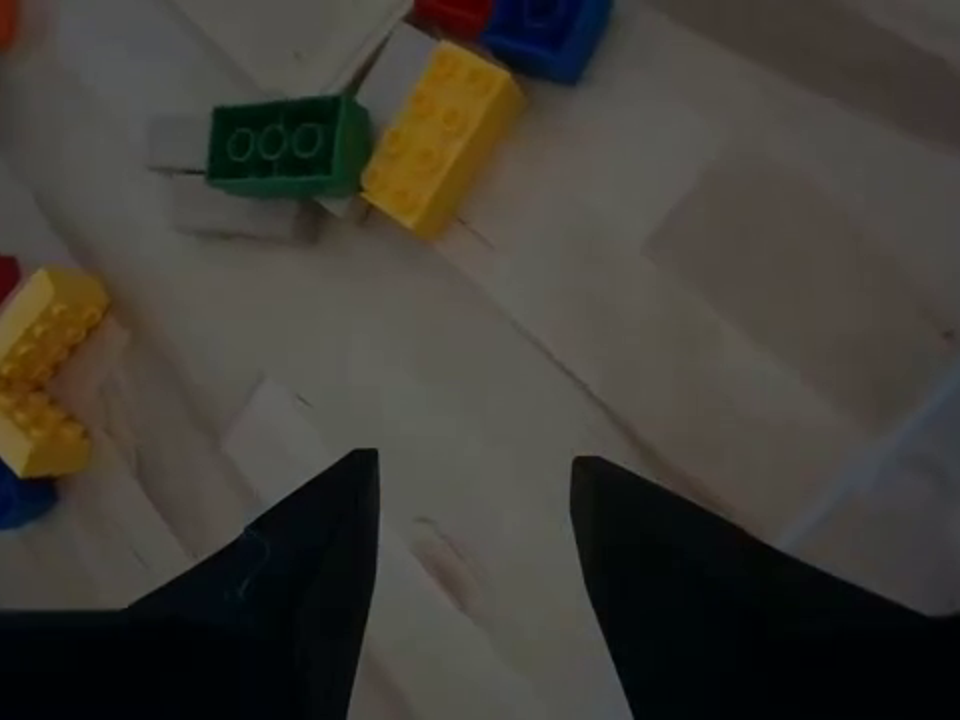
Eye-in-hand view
Q: How far is it from the fingertips to the green brick at pixel 289,149? Tell me briefly.
A: Around 18.0 centimeters, I'd say.
Q: I need the approach-axis distance from the fingertips to the yellow brick at pixel 463,109. Tell me briefly.
A: Roughly 15.3 centimeters ahead of the tips.
Q: Is the blue brick at pixel 543,37 left or right of the gripper, and by how much? Tell me briefly.
A: That's 3.0 centimeters to the right.
